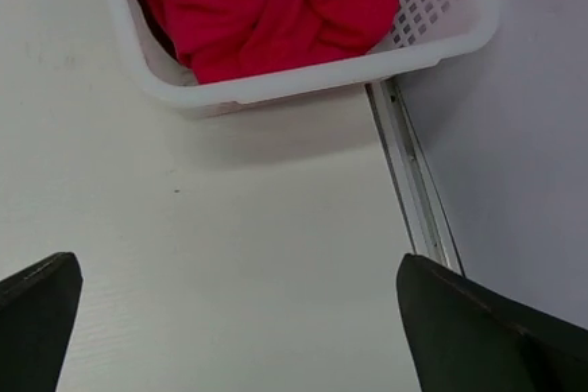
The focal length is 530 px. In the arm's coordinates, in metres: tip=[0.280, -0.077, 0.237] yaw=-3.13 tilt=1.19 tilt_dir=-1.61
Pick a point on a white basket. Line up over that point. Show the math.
White basket: at (449, 16)
Where the gripper would land: (201, 331)
Offset right in the image ≈ 0.178 m
Offset up in the image ≈ 0.223 m
Image right, in the arm's axes = (cos(yaw), sin(yaw)) = (cos(-3.13), sin(-3.13)) = (-1.000, -0.012)
Image up, in the arm's axes = (-sin(yaw), cos(yaw)) = (0.012, -1.000)
Move = offset right × image right + offset up × image up = 0.178 × (-1.000, -0.012) + 0.223 × (0.012, -1.000) = (-0.175, -0.225) m
Goal = tip + move = (0.280, -0.077) + (-0.175, -0.225) = (0.105, -0.302) m
Length of the move = √((-0.175)² + (-0.225)²) = 0.285 m
Lined up already (within 0.02 m)? 0.285 ≥ 0.02, so no
